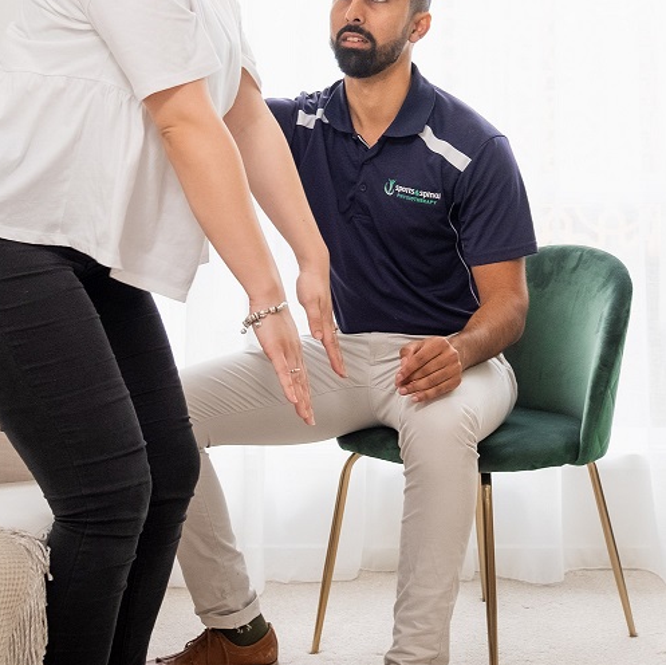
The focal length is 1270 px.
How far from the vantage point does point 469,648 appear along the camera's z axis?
2.64 metres

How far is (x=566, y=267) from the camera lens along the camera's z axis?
8.73ft

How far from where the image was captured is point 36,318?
1613mm

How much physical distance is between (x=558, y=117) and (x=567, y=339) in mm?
675

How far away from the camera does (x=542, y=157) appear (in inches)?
118

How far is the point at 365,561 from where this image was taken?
3.14 metres

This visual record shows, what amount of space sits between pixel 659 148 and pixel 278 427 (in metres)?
1.18

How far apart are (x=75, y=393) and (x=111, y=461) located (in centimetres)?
10

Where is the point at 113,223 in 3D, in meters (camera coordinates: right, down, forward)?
(-0.27, -0.14, 1.61)

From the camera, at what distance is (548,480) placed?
303cm

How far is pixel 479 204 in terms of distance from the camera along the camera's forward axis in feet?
7.92

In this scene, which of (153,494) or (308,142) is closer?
(153,494)

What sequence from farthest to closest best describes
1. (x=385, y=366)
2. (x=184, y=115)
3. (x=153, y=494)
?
(x=385, y=366) > (x=153, y=494) > (x=184, y=115)

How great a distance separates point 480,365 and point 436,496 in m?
0.33

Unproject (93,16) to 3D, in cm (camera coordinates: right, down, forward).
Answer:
(-29, -39, 157)

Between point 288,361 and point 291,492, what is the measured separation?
149 cm

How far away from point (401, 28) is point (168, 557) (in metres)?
1.15

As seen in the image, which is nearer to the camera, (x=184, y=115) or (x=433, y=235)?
(x=184, y=115)

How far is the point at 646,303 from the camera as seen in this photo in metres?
3.01

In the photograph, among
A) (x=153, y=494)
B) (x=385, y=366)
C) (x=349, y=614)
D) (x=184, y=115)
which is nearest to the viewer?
(x=184, y=115)

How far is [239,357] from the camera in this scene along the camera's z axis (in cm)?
251

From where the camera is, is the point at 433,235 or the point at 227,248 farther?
the point at 433,235

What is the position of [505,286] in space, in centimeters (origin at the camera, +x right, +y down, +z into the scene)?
(33, -9, 240)
